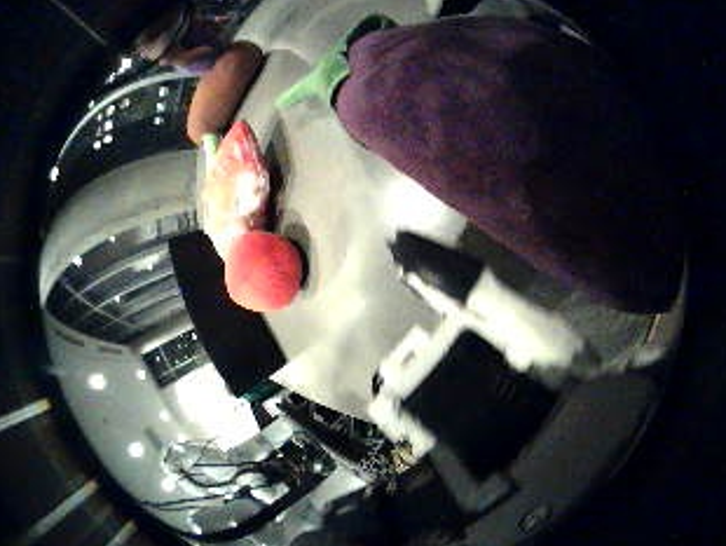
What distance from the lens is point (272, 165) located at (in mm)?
157

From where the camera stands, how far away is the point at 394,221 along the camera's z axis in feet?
0.329

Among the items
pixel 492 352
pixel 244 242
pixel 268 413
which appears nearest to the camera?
pixel 492 352

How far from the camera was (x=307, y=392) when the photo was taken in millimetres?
360

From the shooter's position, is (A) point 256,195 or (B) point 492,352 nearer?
(B) point 492,352

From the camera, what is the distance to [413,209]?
91mm

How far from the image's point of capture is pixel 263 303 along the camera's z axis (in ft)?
0.478

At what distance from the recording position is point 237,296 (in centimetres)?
13.9

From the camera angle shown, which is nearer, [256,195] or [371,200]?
[371,200]

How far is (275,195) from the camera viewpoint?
17.0 cm

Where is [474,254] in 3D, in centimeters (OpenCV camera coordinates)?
(5.6, -0.9, 7.9)

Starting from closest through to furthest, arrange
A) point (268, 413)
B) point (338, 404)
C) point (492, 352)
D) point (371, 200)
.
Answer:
1. point (492, 352)
2. point (371, 200)
3. point (338, 404)
4. point (268, 413)

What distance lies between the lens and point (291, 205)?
0.156 meters

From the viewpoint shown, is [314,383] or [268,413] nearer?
[314,383]

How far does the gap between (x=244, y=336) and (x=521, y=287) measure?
42.0 centimetres

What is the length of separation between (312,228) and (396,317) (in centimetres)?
10.1

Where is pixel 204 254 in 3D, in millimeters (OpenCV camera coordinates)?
(-341, -38, 295)

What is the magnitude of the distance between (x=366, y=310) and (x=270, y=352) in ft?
1.031

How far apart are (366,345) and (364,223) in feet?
0.354

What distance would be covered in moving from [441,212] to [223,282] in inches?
16.13

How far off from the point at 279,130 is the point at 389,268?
174 millimetres

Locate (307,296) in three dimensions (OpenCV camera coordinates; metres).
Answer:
(-0.061, 0.026, 0.190)

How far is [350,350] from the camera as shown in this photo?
0.573 feet
